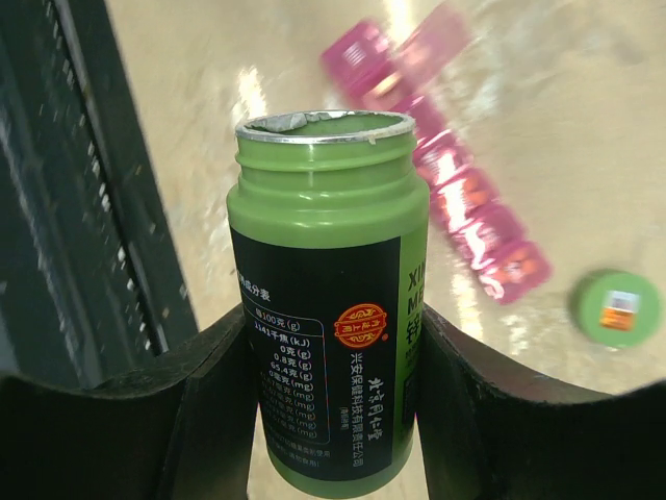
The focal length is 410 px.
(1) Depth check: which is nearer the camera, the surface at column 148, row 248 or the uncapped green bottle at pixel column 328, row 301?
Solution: The uncapped green bottle at pixel column 328, row 301.
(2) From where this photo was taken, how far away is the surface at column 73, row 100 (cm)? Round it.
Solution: 30 centimetres.
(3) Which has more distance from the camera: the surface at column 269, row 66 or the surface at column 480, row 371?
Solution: The surface at column 269, row 66.
